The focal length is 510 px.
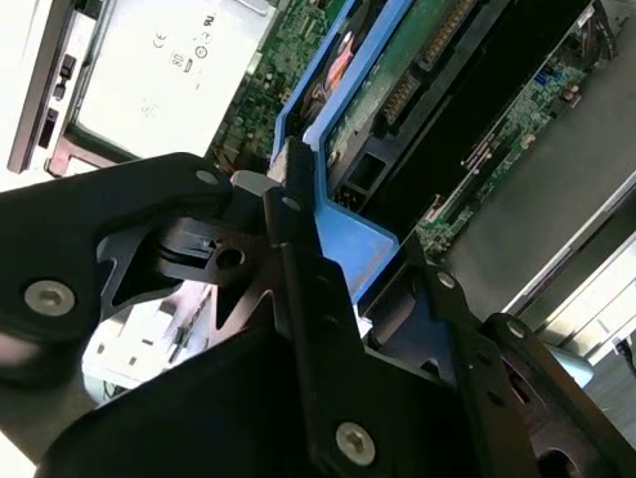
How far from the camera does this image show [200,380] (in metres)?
0.07

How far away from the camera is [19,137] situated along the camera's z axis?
0.937 ft

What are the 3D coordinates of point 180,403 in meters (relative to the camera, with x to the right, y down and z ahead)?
(-0.018, 0.021, 0.065)

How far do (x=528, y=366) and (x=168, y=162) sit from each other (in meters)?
0.09

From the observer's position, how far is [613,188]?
321 millimetres

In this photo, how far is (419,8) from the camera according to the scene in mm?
130

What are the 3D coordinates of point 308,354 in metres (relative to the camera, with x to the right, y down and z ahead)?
(-0.001, 0.017, 0.074)

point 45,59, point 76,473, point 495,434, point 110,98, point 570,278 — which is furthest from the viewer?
point 570,278

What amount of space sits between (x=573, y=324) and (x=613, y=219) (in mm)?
314

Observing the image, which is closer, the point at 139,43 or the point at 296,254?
the point at 296,254

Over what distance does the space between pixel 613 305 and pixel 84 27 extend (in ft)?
1.93

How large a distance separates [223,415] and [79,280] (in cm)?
2.8

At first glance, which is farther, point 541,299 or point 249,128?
point 249,128

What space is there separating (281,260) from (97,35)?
0.24m

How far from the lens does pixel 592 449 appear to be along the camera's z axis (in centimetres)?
9.5

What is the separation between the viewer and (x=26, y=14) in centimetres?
40.6

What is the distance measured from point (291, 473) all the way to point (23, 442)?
3.3 cm

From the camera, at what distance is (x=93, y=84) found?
28.4 cm

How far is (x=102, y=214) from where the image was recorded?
0.08m

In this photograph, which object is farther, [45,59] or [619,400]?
[619,400]

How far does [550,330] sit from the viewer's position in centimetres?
59.8

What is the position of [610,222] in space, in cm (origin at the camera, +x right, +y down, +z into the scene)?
(18.4, -1.1, 32.2)

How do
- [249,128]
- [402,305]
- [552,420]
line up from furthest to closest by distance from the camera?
[249,128] → [402,305] → [552,420]
